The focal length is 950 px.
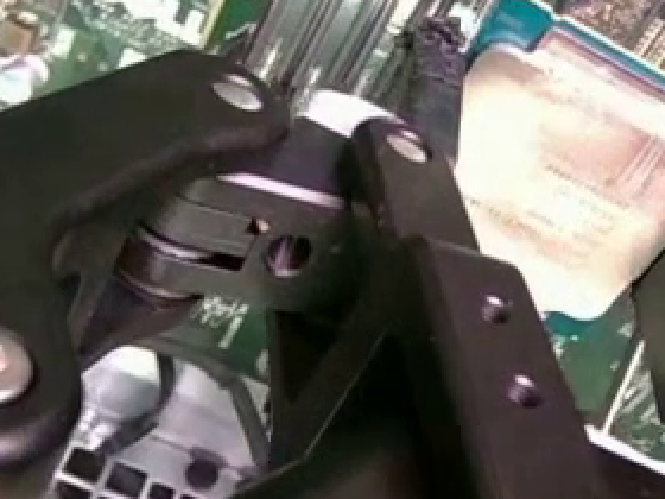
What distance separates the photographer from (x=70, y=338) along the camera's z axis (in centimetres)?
7.2

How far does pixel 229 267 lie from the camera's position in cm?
10.6

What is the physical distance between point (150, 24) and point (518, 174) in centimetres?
10.5

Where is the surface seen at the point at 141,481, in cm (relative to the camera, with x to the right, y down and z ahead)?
(-5.9, 7.3, 31.3)

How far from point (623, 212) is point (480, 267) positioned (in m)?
0.063

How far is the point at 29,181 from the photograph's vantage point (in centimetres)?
8.3

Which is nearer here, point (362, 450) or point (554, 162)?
point (362, 450)

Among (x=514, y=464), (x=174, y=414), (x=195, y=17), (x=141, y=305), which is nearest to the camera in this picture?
(x=514, y=464)

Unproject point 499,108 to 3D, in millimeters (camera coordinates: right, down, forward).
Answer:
(25, -21, 137)

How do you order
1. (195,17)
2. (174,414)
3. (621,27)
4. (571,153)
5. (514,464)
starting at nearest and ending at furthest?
1. (514,464)
2. (571,153)
3. (621,27)
4. (195,17)
5. (174,414)

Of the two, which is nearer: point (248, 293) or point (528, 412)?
point (528, 412)

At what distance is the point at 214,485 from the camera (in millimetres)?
321

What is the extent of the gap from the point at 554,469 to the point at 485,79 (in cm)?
7.7

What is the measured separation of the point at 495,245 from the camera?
150 millimetres

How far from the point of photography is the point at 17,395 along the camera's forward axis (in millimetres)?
65

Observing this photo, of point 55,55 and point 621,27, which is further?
point 55,55

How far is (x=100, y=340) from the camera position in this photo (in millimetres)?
98

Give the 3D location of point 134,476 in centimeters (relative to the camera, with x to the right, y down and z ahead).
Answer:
(-6.1, 7.1, 31.3)

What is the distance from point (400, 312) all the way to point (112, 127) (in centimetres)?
3.2

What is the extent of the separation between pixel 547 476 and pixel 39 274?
4.1 cm

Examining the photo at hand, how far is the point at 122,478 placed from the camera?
31.1 centimetres

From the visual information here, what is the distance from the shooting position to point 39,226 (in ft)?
0.259

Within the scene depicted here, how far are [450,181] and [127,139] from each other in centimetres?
3.6
